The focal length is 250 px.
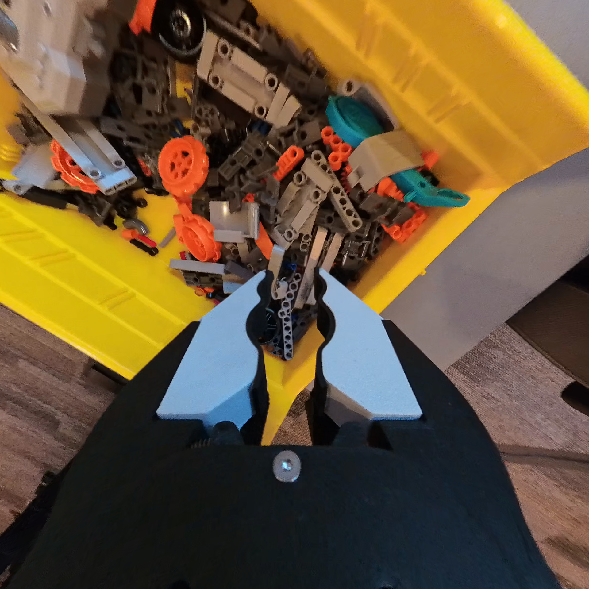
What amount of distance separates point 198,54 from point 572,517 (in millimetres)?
2209

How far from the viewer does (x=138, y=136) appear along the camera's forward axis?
171 mm

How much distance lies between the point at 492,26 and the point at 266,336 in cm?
19.4

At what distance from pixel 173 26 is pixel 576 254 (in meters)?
0.317

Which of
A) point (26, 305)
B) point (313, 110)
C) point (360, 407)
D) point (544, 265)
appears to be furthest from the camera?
point (544, 265)

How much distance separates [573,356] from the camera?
1.012ft

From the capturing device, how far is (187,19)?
148 millimetres

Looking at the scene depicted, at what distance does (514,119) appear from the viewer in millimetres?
98

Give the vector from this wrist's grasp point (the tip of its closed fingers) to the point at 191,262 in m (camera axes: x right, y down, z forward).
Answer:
(-0.084, -0.012, 0.049)

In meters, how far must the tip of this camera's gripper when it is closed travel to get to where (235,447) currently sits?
0.111

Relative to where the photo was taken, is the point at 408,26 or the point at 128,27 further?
the point at 128,27

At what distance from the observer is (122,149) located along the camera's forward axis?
173 mm

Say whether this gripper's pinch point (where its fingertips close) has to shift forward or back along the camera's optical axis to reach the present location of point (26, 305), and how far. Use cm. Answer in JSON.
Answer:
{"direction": "back", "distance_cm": 2.0}

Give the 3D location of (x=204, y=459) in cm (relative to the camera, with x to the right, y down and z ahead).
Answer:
(-1.9, 3.4, 5.1)

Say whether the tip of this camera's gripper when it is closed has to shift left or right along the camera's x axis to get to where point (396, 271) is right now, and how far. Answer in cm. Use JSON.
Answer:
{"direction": "right", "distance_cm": 6.5}

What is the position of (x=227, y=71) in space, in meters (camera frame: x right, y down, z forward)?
(-0.042, -0.140, 0.155)

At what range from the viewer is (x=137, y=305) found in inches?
6.87

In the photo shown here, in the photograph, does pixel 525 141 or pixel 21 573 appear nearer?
pixel 21 573

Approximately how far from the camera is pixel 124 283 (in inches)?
7.04

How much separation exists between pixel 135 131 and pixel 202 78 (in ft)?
0.191

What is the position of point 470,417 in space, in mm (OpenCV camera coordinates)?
(44, 31, 62)

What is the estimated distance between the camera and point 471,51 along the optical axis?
3.43 inches

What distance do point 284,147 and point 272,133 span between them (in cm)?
1.6

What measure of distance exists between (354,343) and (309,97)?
0.525ft

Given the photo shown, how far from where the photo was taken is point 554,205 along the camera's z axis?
178 mm

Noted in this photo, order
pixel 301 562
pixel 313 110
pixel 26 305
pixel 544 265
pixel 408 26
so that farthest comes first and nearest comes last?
pixel 544 265 → pixel 313 110 → pixel 26 305 → pixel 408 26 → pixel 301 562

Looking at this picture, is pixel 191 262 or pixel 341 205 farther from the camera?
pixel 191 262
